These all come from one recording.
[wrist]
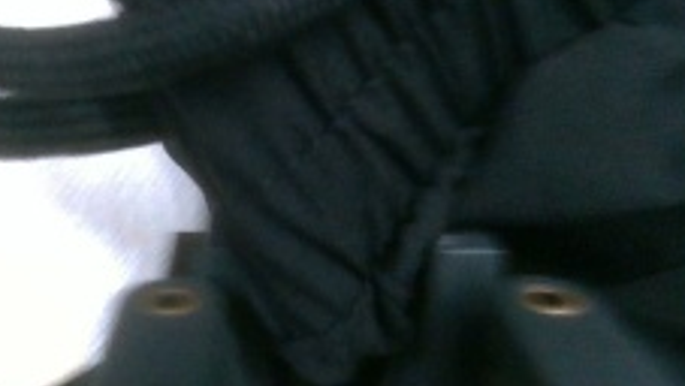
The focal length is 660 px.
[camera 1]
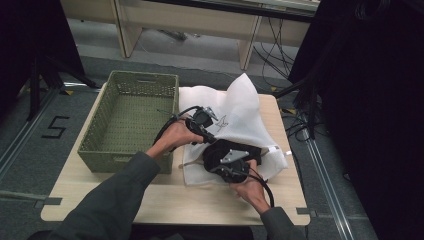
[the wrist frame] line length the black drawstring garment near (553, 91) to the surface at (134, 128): 9.3 cm
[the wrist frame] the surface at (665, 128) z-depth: 15.0 cm
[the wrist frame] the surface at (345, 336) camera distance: 9.0 cm
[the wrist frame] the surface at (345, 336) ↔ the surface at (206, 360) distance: 3.2 cm
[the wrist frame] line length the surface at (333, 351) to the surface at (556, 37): 10.2 cm
